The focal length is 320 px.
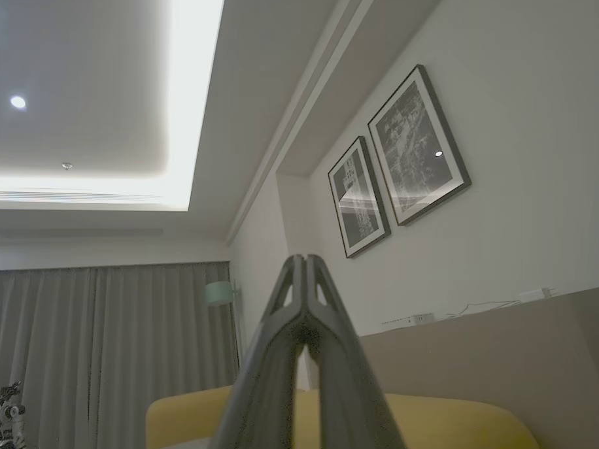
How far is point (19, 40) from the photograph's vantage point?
5.428 feet

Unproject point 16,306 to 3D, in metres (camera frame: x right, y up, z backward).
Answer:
(-2.836, -0.817, -3.084)

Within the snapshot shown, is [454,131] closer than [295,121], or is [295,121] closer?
[454,131]

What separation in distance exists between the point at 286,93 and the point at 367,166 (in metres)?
0.760

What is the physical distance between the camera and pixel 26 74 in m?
1.838

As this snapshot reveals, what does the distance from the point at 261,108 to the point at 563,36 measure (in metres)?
1.635

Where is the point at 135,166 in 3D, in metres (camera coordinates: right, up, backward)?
(-1.413, 0.503, -2.773)

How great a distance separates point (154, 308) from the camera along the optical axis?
353.9 centimetres

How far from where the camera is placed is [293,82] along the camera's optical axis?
2.020 m

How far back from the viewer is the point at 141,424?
119.30 inches

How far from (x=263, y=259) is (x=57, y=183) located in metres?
1.982

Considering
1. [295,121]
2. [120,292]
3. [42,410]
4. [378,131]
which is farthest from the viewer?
[120,292]

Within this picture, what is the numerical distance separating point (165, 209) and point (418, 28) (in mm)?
2660

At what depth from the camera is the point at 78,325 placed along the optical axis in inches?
126.15

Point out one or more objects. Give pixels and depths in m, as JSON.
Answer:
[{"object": "wall", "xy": [570, 151], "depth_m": 0.928}]

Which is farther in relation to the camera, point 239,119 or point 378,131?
point 239,119

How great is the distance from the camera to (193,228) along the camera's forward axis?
3650 mm

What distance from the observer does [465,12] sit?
4.181 ft
